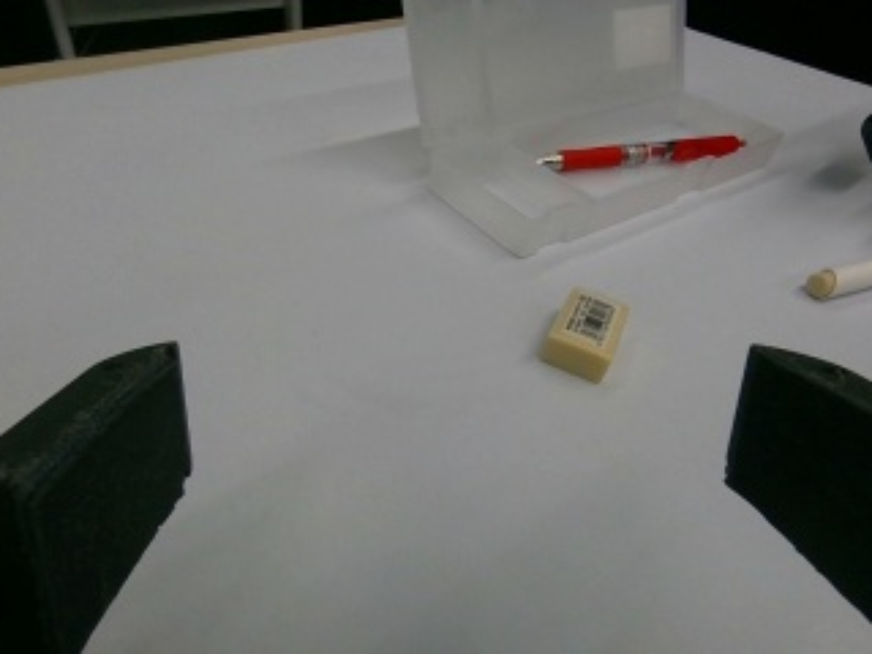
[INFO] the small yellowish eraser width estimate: 0.023 metres.
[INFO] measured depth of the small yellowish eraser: 0.203 metres.
